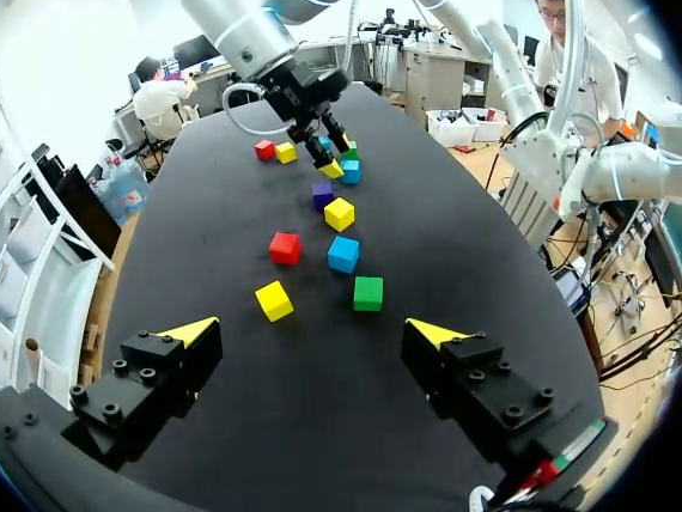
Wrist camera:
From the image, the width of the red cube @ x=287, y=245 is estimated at 40 mm.
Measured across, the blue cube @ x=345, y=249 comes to 36 mm.
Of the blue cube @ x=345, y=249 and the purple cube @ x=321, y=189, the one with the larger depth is the purple cube.
